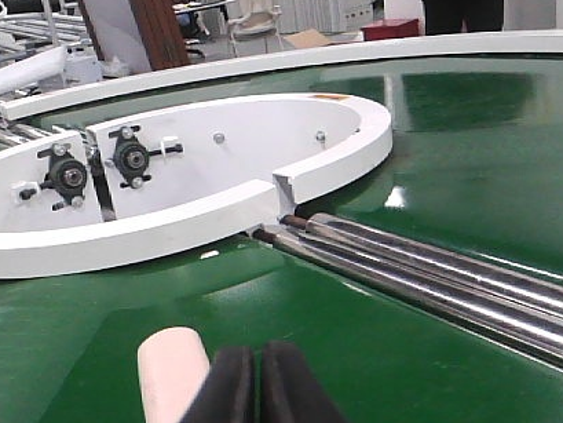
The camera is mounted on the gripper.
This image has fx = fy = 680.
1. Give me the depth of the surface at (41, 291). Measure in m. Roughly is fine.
0.62 m
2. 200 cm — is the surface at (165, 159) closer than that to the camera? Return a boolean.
true
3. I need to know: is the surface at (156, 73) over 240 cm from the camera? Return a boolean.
false
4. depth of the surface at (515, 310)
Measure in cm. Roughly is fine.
47 cm
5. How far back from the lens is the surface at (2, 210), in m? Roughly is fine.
1.00 m
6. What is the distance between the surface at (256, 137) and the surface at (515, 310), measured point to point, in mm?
755 mm
